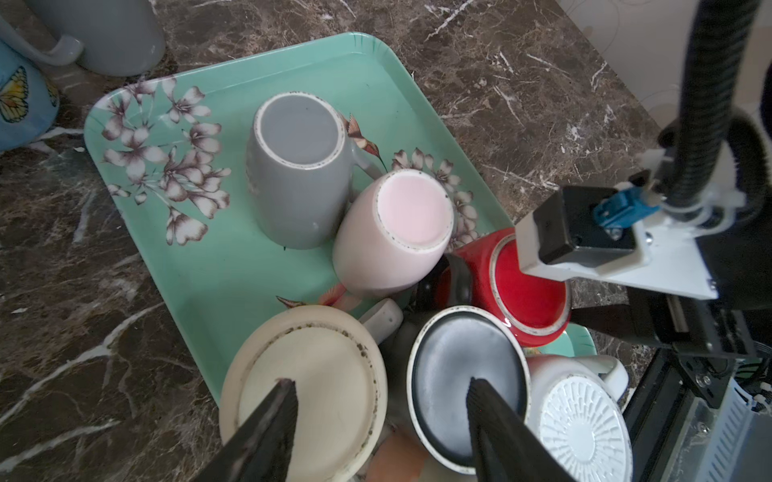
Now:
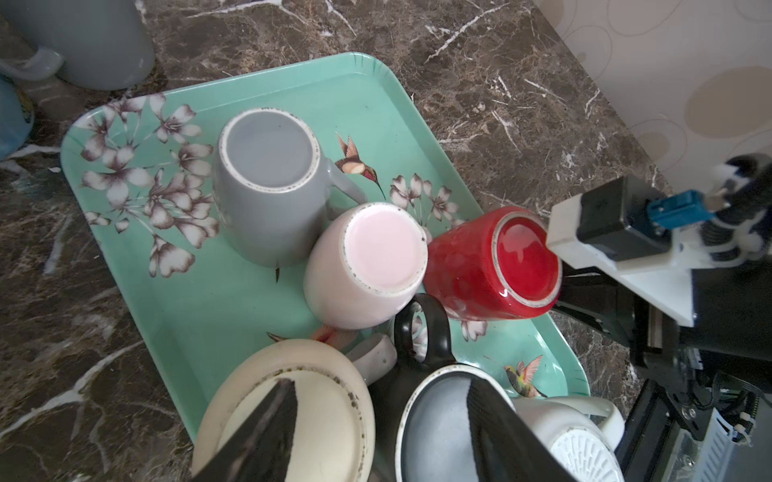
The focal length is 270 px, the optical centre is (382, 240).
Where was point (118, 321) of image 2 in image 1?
[140, 284]
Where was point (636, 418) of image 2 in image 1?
[647, 385]
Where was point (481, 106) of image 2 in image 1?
[483, 82]
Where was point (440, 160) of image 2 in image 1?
[442, 135]
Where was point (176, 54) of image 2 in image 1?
[185, 41]
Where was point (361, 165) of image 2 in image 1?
[363, 140]
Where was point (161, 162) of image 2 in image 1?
[174, 140]
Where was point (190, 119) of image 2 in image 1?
[199, 100]
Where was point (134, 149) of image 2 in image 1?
[149, 129]
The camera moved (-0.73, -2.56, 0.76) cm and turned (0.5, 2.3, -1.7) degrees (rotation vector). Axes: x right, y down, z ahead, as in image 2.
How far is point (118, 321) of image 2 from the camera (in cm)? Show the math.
Same point in image 1: (140, 284)
Lens distortion: small
Corrected for the turn = (140, 284) rotated by (-0.5, -2.3, 1.7) degrees = (118, 281)
Disparity in y = 281 - 321 = -40 px
Pixels from centre = 281 - 240 = 41 px
Depth = (focal length * move down - pixels from centre * move ahead) / disparity = (270 * (-2.56) - 41 * 0.76) / (-40) = (-691.2 - 31.16) / (-40) = -722.36 / (-40) = 18.1 cm
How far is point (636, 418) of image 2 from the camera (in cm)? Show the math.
Same point in image 1: (647, 385)
Lens distortion: small, but non-square pixels can throw off triangulation
Depth by eye: about 31.2 cm
